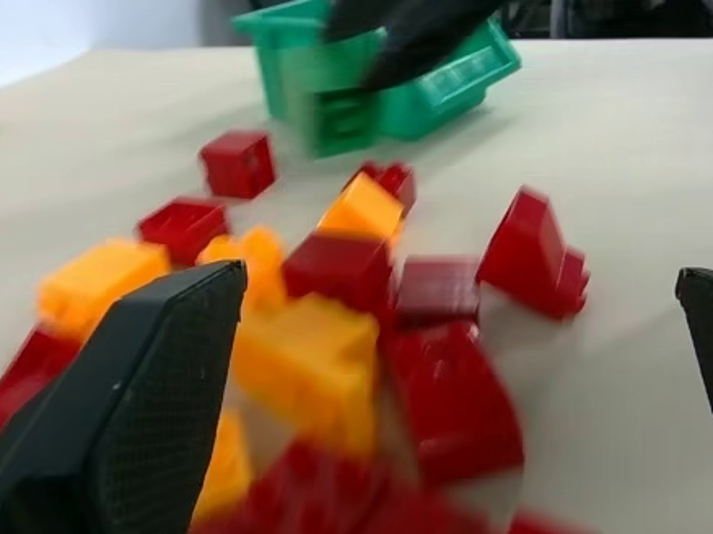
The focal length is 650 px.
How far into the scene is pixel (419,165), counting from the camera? 41.6 cm.
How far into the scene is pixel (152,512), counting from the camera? 7.1 cm.
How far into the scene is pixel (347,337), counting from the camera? 21.6 cm.
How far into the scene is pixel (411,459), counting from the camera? 20.1 cm.
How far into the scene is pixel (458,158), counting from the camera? 42.2 cm.
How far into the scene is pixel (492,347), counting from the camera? 25.3 cm.
